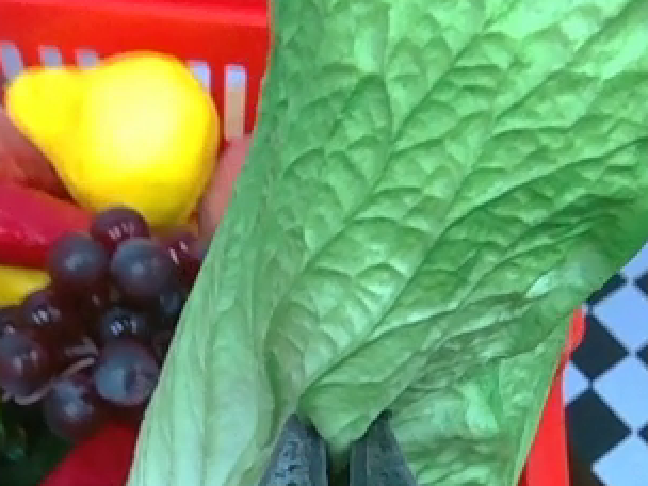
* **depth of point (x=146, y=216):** 0.363 meters
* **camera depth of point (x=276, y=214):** 0.130 meters
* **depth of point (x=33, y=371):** 0.308 meters
